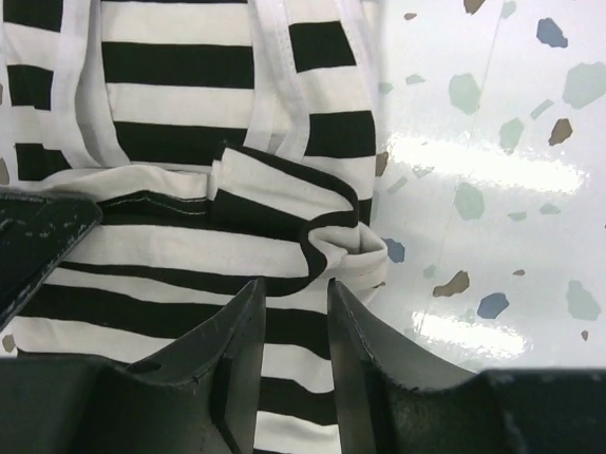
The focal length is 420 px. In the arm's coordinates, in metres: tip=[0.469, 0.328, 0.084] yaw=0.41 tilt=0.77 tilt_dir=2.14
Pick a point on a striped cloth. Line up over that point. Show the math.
Striped cloth: pixel (204, 107)
Where the gripper would land: (305, 276)
Offset right in the image ≈ -0.056 m
Offset up in the image ≈ 0.078 m
Image right, in the arm's axes = (cos(yaw), sin(yaw)) = (cos(0.41), sin(0.41)) = (0.917, 0.399)
Image up, in the arm's axes = (-sin(yaw), cos(yaw)) = (-0.399, 0.917)
Move = offset right × image right + offset up × image up = -0.056 × (0.917, 0.399) + 0.078 × (-0.399, 0.917) = (-0.082, 0.049) m
Target = tip + move = (0.469, 0.328) + (-0.082, 0.049) = (0.387, 0.377) m
Length of the move = √((-0.082)² + 0.049²) = 0.096 m
Already lined up (within 0.02 m)? 0.096 ≥ 0.02, so no
